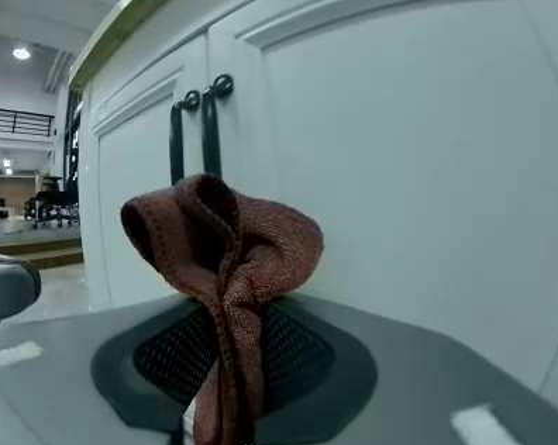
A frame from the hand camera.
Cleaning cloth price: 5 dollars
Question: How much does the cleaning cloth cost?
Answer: The cleaning cloth costs 5 dollars.

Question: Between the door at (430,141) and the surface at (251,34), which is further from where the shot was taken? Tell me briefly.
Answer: The surface at (251,34) is the farther one.

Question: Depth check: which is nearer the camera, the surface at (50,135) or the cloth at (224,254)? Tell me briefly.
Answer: The cloth at (224,254) is nearer.

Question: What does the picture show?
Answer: A gripper holds a brown cloth in front of white cabinet doors with dark handles.

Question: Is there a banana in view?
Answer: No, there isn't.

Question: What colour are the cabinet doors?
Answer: White.

